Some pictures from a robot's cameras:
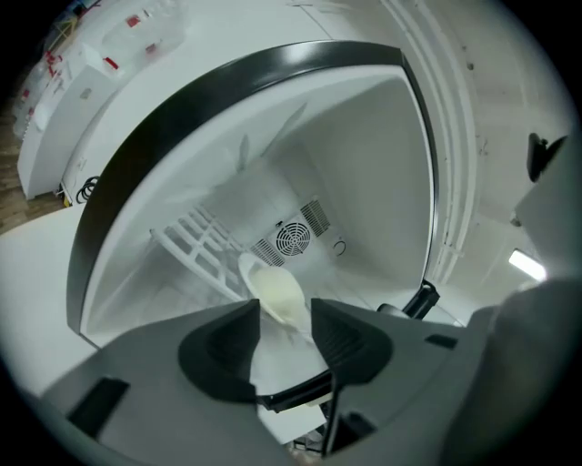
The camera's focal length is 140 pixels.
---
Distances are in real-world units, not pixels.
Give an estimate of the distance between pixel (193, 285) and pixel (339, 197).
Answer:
The straight-line distance between pixel (193, 285) and pixel (339, 197) is 37.4 centimeters.
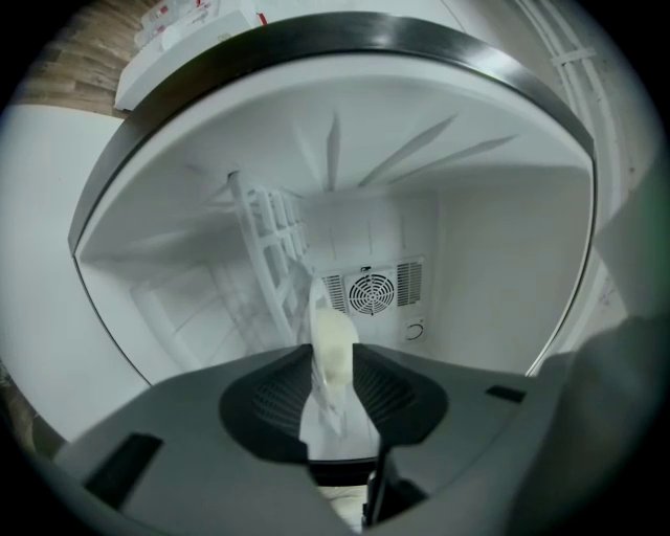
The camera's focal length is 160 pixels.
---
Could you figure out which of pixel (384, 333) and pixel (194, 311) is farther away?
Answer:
Comparing pixel (384, 333) with pixel (194, 311), the object at greater depth is pixel (384, 333).
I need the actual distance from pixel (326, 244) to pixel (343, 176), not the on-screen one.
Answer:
Measured in 3D, the distance from pixel (326, 244) to pixel (343, 176) is 13.4 centimeters.
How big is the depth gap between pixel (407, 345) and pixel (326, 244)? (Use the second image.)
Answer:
Compared with pixel (326, 244), pixel (407, 345) is farther from the lens by 7.9 centimeters.
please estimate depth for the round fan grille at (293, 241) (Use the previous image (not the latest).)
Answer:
The range from the camera to the round fan grille at (293, 241) is 29.9 centimeters.
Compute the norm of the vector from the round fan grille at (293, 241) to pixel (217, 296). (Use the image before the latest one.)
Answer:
From the round fan grille at (293, 241) to pixel (217, 296) it is 22.5 centimeters.
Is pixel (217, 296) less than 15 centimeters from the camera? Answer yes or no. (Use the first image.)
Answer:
no
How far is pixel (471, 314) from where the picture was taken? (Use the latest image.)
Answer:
From the lens, pixel (471, 314) is about 18.5 centimeters away.
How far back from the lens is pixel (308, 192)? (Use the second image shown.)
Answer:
The photo places pixel (308, 192) at a depth of 16.2 centimeters.
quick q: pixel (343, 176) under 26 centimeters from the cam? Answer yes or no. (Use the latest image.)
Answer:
yes
